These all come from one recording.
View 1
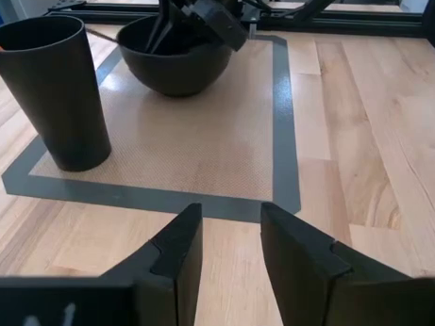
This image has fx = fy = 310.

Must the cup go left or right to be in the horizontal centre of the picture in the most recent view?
right

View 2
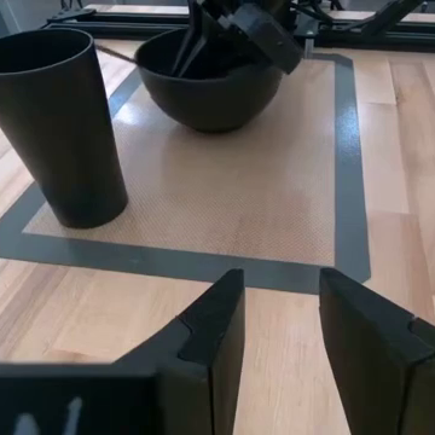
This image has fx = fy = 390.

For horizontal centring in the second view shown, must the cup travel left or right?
right

